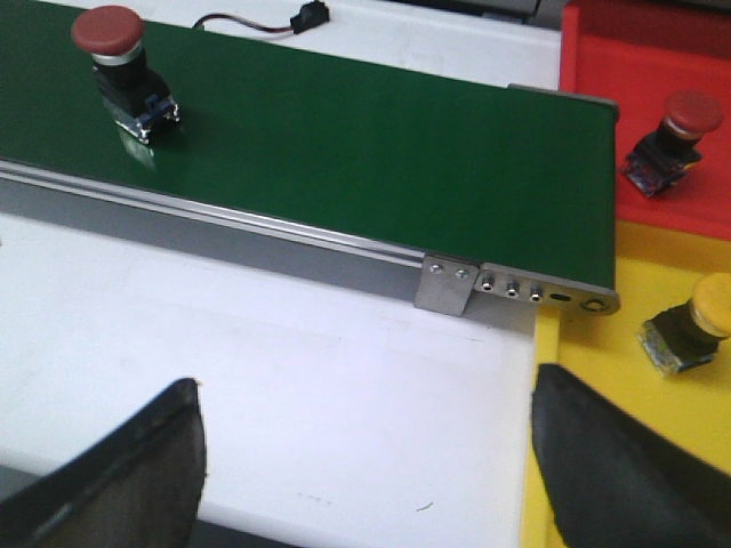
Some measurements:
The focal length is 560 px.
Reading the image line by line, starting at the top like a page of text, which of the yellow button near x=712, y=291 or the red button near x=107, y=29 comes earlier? the red button
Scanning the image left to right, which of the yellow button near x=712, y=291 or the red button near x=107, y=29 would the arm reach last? the yellow button
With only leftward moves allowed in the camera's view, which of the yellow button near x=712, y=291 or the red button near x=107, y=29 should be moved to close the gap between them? the yellow button
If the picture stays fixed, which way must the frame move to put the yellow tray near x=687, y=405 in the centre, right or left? right
